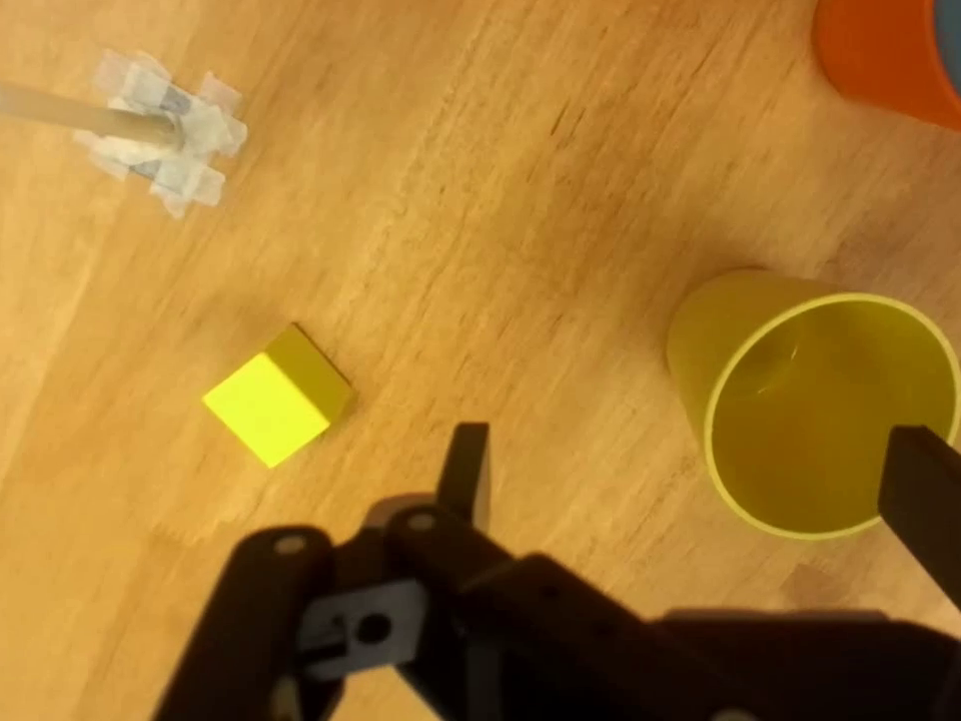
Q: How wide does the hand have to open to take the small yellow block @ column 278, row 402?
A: About 4.0 cm.
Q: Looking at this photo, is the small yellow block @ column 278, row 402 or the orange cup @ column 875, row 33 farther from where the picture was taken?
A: The small yellow block.
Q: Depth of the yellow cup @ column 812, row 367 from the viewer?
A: About 28.2 cm.
